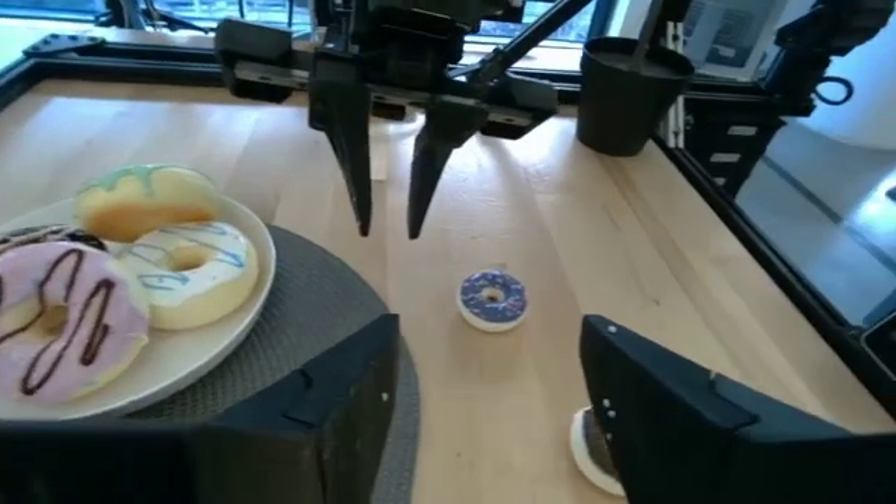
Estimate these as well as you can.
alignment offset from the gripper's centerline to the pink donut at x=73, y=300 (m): left by 0.20 and down by 0.04
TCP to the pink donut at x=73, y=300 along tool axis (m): 0.11
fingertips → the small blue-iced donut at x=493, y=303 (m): 0.20
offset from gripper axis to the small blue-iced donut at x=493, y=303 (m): right by 0.02 and down by 0.08
